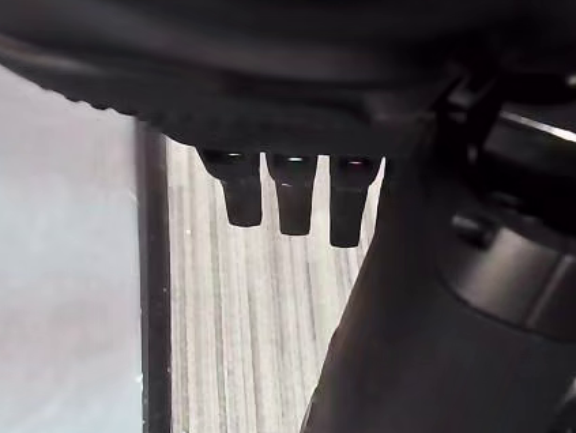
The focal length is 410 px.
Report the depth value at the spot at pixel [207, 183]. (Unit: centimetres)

around 73.1 cm

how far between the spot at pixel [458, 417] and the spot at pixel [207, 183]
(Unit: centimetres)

around 69.0 cm

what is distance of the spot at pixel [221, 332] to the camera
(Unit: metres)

around 0.649 m

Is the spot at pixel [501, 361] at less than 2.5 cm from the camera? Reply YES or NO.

NO

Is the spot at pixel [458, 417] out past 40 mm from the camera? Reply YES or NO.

YES

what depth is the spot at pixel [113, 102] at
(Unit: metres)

around 0.068 m

